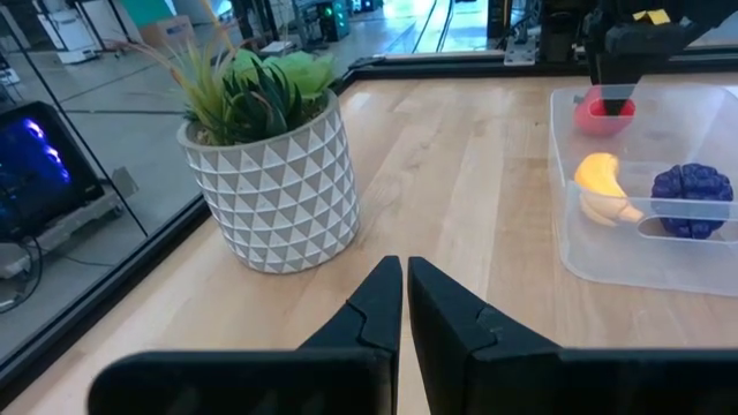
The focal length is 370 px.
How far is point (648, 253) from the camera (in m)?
0.256
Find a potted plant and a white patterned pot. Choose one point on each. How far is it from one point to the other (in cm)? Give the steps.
Potted plant: pixel (262, 133), depth ≈ 27.0 cm
White patterned pot: pixel (275, 182), depth ≈ 27.9 cm
Gap in the image plane ≈ 3.6 cm
Depth gap = 27.9 - 27.0 = 0.9 cm
Distance = sqrt(gap in the image plane^2 + depth gap^2) = sqrt(3.6^2 + 0.9^2) = 3.7 cm
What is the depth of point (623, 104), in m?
0.385
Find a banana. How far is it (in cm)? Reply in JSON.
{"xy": [605, 206], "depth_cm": 24.4}
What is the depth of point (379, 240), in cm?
35.5
